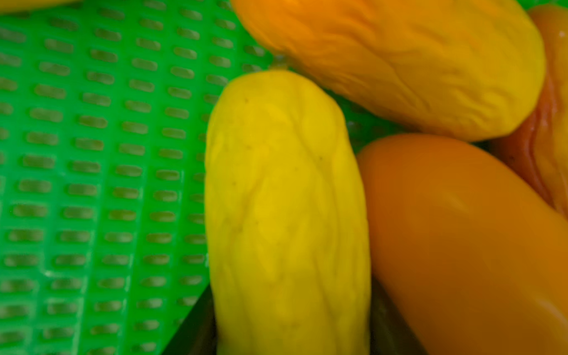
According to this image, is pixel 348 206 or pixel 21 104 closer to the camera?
pixel 348 206

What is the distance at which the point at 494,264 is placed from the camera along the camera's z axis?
0.07 m

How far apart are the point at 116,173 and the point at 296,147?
7.2 cm

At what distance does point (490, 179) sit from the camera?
0.08 metres

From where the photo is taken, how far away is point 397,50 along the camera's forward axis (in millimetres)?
69

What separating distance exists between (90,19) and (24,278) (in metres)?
0.08

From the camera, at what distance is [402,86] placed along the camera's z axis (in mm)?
78

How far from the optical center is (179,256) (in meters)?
0.11

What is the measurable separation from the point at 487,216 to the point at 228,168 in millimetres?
70

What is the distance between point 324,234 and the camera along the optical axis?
0.219ft

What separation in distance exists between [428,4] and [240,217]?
2.65 inches

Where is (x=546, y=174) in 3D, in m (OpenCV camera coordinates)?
(0.095, -0.001, 0.096)

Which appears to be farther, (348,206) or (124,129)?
(124,129)

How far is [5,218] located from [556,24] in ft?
0.66

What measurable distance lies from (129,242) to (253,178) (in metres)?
0.07

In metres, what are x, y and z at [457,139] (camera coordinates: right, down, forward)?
(0.058, -0.012, 0.089)

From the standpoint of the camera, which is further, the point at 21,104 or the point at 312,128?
the point at 21,104

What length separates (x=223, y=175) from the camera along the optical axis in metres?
0.07

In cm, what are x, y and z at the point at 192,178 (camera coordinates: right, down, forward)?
(-3.4, 0.0, 10.9)

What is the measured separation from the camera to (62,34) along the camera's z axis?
3.66 inches

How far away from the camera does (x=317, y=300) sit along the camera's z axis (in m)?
0.07
